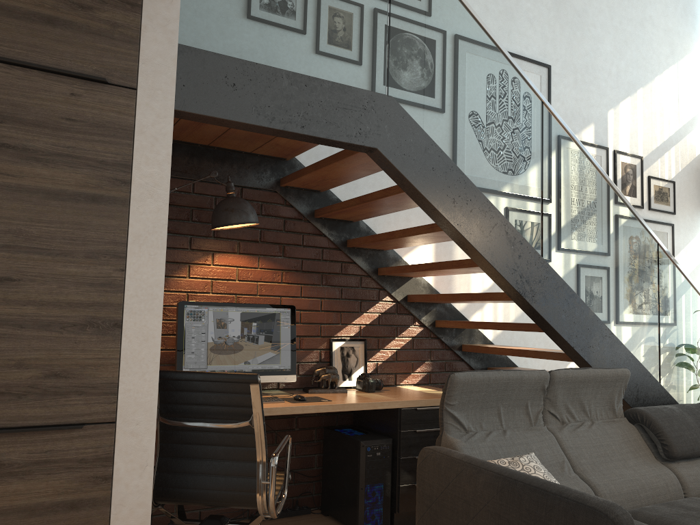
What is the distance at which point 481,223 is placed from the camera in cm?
310

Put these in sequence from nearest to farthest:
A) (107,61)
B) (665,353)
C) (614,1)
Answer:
1. (107,61)
2. (665,353)
3. (614,1)

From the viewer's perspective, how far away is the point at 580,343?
342 centimetres

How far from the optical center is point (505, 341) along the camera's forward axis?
4.75 meters

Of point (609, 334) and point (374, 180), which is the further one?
point (374, 180)

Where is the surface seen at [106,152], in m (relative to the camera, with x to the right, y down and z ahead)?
(-0.83, -0.37, 2.07)

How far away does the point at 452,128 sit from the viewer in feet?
10.2

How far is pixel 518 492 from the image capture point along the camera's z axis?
2.21 meters

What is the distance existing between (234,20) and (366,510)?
2.61 metres

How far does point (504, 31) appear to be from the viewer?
495 cm

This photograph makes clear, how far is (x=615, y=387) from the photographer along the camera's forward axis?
334cm

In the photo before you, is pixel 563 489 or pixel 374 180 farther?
pixel 374 180

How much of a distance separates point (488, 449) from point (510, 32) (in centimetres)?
360

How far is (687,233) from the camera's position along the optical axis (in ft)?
19.8

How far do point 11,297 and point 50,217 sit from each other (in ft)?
0.92

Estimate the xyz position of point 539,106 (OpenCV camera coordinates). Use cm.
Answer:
(107, -88, 343)

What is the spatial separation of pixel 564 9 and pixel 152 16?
430cm

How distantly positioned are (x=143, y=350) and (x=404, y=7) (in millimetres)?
2056

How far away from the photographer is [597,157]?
17.7 ft

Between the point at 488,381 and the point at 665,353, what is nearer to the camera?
the point at 488,381

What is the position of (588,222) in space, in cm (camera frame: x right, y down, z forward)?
(141, -24, 358)

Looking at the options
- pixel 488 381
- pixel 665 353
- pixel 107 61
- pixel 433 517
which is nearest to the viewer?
pixel 107 61

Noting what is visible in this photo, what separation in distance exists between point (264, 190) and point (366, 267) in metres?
0.87
